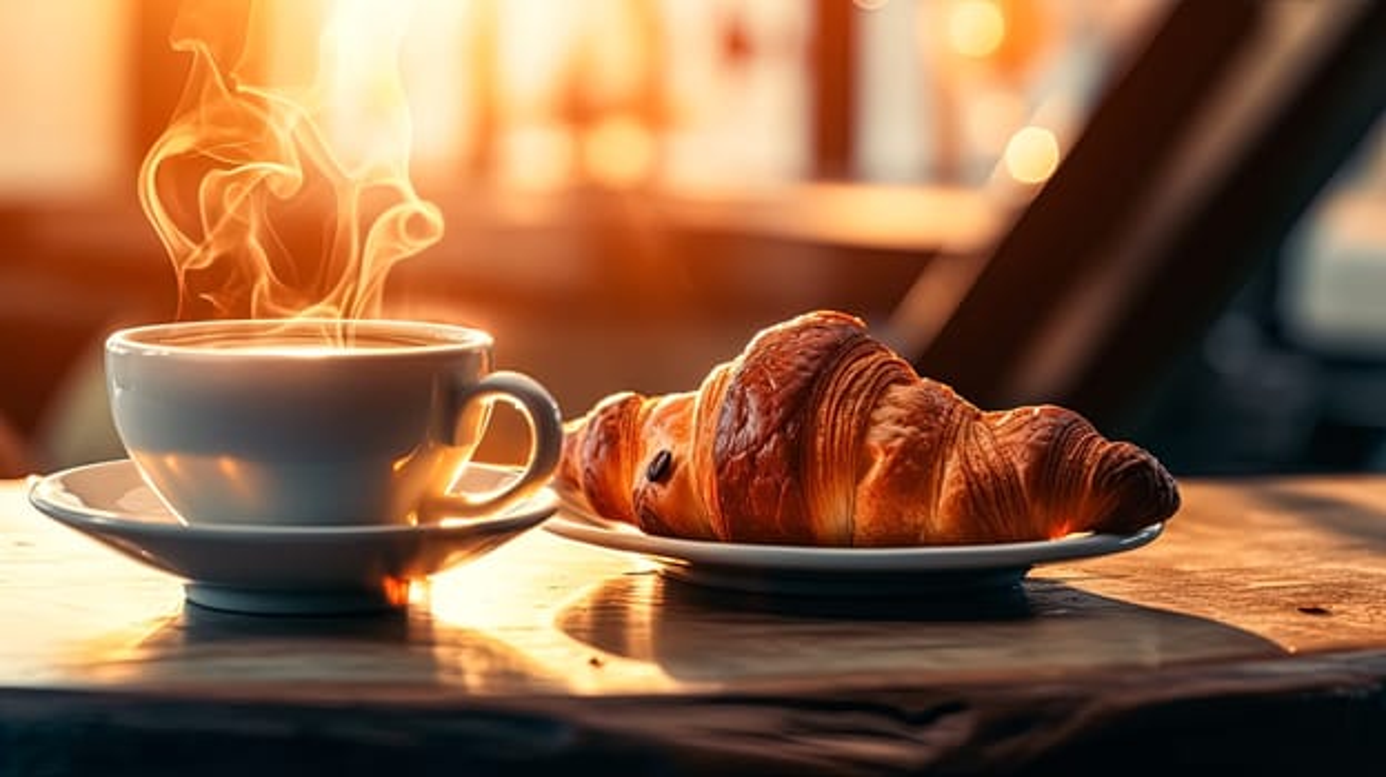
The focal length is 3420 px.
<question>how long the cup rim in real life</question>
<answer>9.7 centimeters</answer>
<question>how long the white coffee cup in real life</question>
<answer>11.0 centimeters</answer>
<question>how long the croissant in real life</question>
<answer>15.5 centimeters</answer>
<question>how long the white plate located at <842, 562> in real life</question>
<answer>15.2 centimeters</answer>
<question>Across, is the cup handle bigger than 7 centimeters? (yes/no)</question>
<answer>no</answer>
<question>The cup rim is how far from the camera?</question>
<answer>88.7 centimeters</answer>
